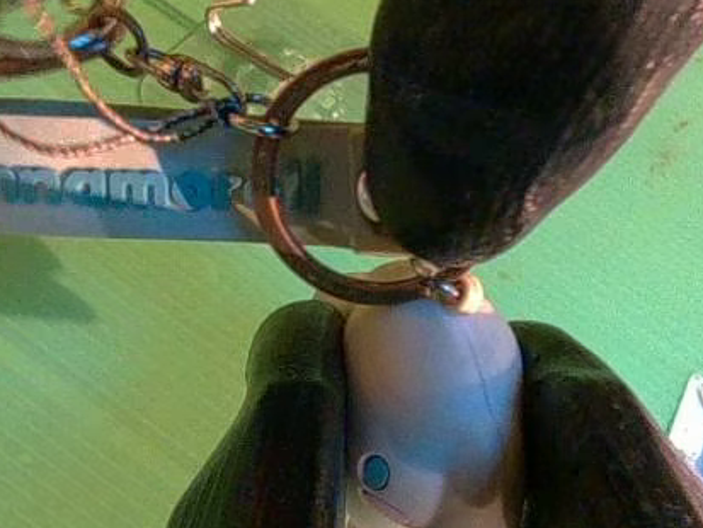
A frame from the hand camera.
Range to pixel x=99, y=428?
Looks like 0.142 metres.
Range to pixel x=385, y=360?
Looks like 0.081 metres.
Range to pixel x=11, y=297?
Looks like 0.149 metres.
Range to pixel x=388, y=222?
Looks like 0.072 metres.
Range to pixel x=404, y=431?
Looks like 0.079 metres.
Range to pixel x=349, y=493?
Looks like 0.083 metres.
